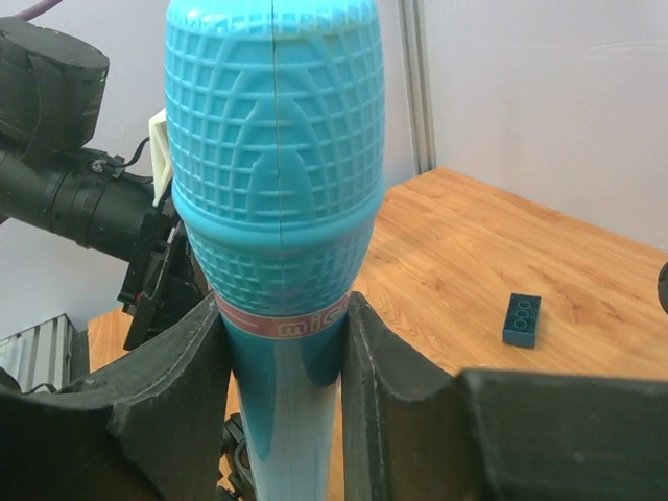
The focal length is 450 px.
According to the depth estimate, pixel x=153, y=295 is 255 mm from the camera.
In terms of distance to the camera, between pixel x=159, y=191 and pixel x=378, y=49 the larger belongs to pixel x=159, y=191.
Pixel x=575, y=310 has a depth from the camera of 528 mm.
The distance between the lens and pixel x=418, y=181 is 876 mm.
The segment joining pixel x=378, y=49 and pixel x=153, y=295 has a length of 221 mm.
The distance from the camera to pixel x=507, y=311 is 515 mm.
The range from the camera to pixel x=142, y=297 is 257 mm.
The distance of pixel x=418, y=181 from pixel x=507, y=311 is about 415 mm.
